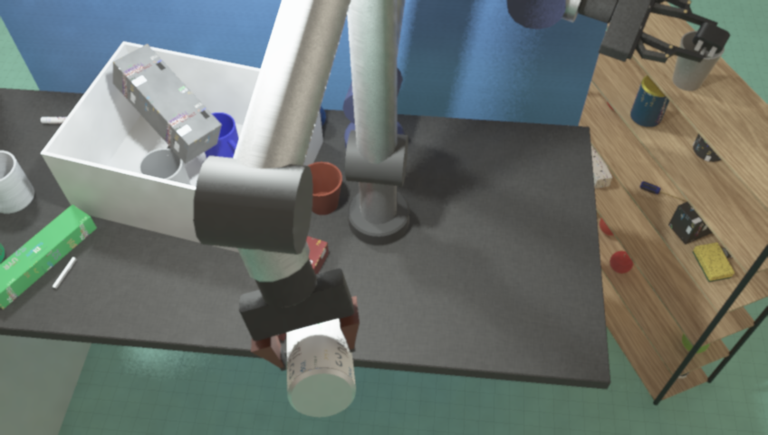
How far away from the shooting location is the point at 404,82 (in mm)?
1677

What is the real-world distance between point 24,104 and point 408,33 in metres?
0.835

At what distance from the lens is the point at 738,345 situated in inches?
75.41

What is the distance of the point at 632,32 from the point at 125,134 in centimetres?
100.0

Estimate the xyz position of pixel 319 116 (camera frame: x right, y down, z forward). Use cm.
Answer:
(-12.7, -19.8, 146.1)

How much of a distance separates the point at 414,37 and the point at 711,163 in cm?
74.0

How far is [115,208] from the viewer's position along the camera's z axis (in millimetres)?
1372

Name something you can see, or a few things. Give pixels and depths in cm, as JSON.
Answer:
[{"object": "can", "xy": [320, 370], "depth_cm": 78.7}, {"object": "cup", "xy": [325, 184], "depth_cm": 143.0}]

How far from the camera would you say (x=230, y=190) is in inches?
27.14

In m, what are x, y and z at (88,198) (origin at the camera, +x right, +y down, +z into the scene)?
(-0.544, -0.036, 1.369)

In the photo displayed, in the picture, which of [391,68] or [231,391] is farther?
[231,391]

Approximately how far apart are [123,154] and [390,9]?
771 mm

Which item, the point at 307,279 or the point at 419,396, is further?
the point at 419,396

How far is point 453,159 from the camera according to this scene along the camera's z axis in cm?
149.6

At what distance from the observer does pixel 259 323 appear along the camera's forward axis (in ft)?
2.598

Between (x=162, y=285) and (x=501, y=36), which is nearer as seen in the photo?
(x=162, y=285)

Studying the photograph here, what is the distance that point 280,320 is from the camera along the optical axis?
2.600ft

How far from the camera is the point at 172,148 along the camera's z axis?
4.455 ft
